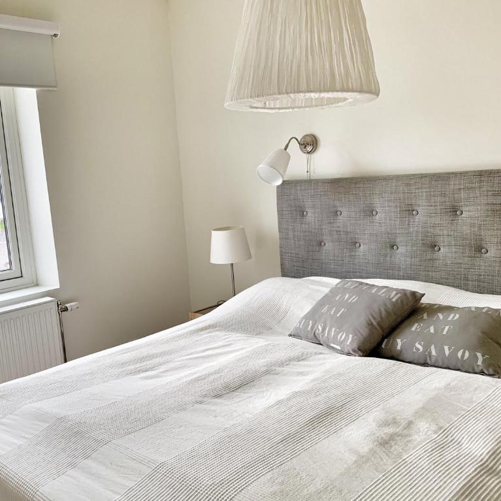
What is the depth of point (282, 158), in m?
2.639
